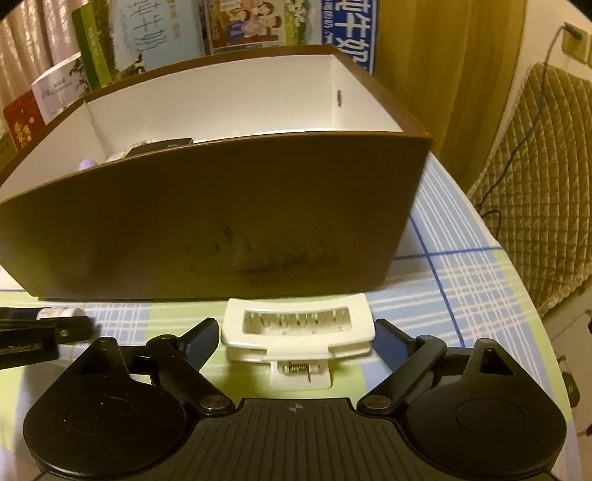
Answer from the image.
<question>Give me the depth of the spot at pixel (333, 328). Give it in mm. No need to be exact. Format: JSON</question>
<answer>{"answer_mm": 138}</answer>
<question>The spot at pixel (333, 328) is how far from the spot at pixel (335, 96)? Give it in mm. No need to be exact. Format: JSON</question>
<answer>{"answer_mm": 270}</answer>
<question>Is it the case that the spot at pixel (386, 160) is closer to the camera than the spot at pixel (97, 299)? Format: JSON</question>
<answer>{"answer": true}</answer>
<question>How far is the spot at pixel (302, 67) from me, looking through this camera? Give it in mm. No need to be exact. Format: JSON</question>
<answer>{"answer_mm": 268}</answer>
